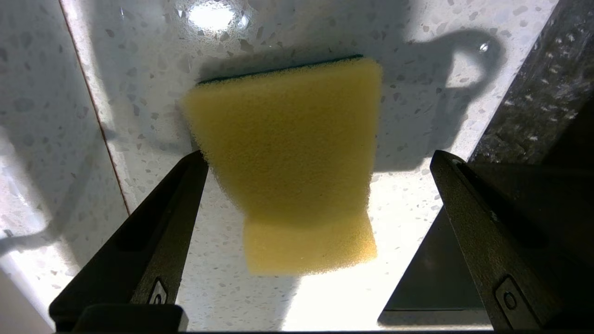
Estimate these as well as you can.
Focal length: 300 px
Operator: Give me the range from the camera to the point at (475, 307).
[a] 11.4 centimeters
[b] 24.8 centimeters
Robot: b
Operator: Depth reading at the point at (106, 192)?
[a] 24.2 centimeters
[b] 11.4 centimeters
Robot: b
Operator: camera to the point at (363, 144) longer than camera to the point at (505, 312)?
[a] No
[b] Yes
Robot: b
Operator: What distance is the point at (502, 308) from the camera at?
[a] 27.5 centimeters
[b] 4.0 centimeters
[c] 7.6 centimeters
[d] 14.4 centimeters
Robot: c
